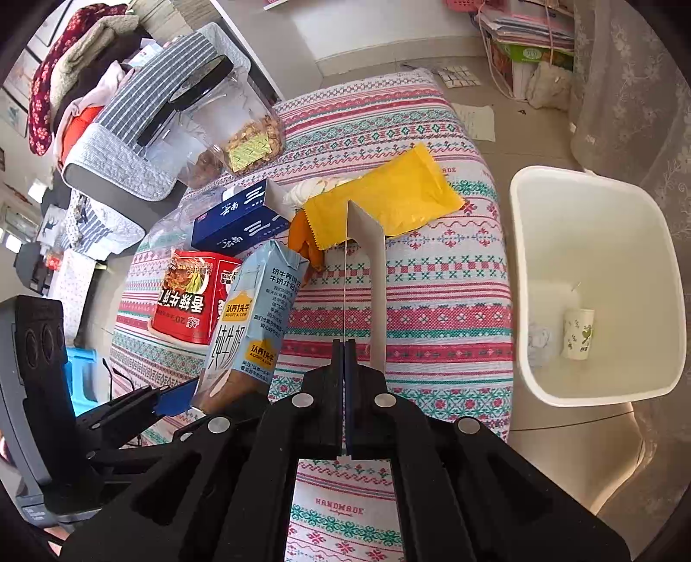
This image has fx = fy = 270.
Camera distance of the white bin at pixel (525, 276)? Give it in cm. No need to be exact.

About 17 cm.

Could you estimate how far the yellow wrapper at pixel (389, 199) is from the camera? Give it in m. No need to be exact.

It's 0.21 m away.

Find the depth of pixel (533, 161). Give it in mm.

About 469 mm from the camera.

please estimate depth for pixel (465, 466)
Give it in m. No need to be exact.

Roughly 0.05 m.

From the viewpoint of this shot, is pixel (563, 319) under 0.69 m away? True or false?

true

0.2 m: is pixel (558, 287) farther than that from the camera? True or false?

true

